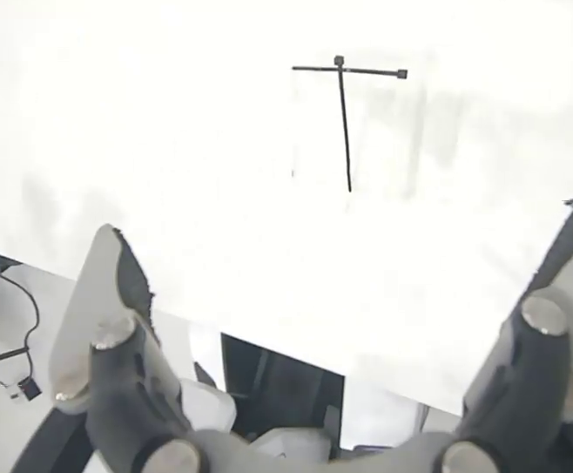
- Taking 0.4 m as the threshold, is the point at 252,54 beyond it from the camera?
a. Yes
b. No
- b
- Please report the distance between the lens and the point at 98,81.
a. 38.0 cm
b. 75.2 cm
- a
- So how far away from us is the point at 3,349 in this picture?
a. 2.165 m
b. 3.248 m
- a
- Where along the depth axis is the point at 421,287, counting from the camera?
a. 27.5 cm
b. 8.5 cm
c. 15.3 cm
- a
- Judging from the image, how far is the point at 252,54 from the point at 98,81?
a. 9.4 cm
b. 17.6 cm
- b
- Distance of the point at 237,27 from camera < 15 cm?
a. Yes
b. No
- b
